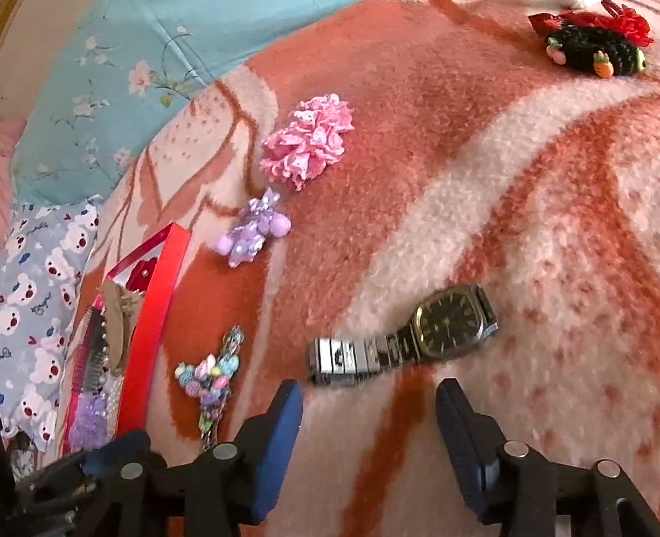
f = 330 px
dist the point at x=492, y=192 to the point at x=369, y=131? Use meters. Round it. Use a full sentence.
The distance of the point at x=492, y=192 from the point at x=369, y=131 is about 0.13 m.
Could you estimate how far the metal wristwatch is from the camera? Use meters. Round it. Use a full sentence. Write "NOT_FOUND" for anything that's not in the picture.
The metal wristwatch lies at roughly 0.13 m from the camera.
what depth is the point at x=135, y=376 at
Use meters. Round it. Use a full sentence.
The range from the camera to the point at x=135, y=376 is 0.25 m.
